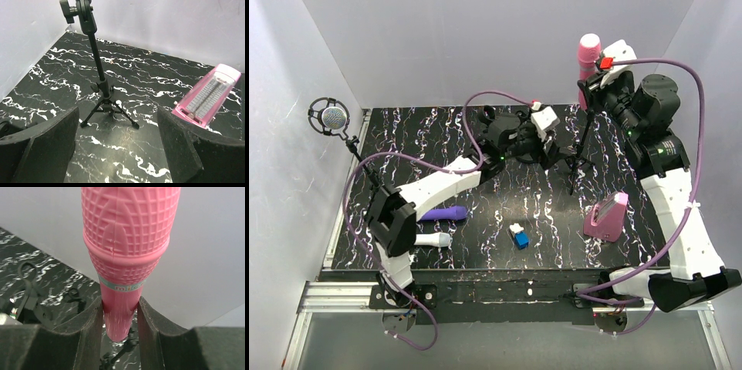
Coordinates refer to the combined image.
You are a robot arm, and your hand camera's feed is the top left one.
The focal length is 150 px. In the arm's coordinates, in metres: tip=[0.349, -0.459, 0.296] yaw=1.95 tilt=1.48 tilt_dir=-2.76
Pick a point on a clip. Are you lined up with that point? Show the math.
Clip: at (82, 15)
Where the gripper would land if lowered straight down: (123, 161)
Error right in the picture ≈ -0.043 m
Error up in the picture ≈ 0.114 m
Picture right, in the arm's axes = (cos(yaw), sin(yaw)) = (cos(1.95), sin(1.95)) = (-0.370, 0.929)
Picture up, in the arm's axes = (-sin(yaw), cos(yaw)) = (-0.929, -0.370)
Move = error right · picture right + error up · picture up = -0.043 · (-0.370, 0.929) + 0.114 · (-0.929, -0.370) = (-0.090, -0.082) m
Target = tip + move = (0.349, -0.459) + (-0.090, -0.082) = (0.259, -0.541) m
Distance to move = √((-0.090)² + (-0.082)²) = 0.122 m
Lined up (within 0.02 m)? 0.122 ≥ 0.02, so no
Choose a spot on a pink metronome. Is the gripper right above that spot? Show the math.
Pink metronome: at (208, 95)
Where the gripper would land if lowered straight down: (123, 161)
Error right in the picture ≈ 0.174 m
Error up in the picture ≈ 0.094 m
Picture right, in the arm's axes = (cos(yaw), sin(yaw)) = (cos(1.95), sin(1.95)) = (-0.370, 0.929)
Picture up, in the arm's axes = (-sin(yaw), cos(yaw)) = (-0.929, -0.370)
Move = error right · picture right + error up · picture up = 0.174 · (-0.370, 0.929) + 0.094 · (-0.929, -0.370) = (-0.152, 0.127) m
Target = tip + move = (0.349, -0.459) + (-0.152, 0.127) = (0.197, -0.332) m
Distance to move = √((-0.152)² + 0.127²) = 0.198 m
Lined up (within 0.02 m)? 0.198 ≥ 0.02, so no
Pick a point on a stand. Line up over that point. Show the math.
Stand: at (100, 72)
Where the gripper would land if lowered straight down: (123, 161)
Error right in the picture ≈ -0.038 m
Error up in the picture ≈ 0.123 m
Picture right, in the arm's axes = (cos(yaw), sin(yaw)) = (cos(1.95), sin(1.95)) = (-0.370, 0.929)
Picture up, in the arm's axes = (-sin(yaw), cos(yaw)) = (-0.929, -0.370)
Move = error right · picture right + error up · picture up = -0.038 · (-0.370, 0.929) + 0.123 · (-0.929, -0.370) = (-0.100, -0.081) m
Target = tip + move = (0.349, -0.459) + (-0.100, -0.081) = (0.249, -0.540) m
Distance to move = √((-0.100)² + (-0.081)²) = 0.129 m
Lined up before the move (within 0.02 m)? 0.129 ≥ 0.02, so no
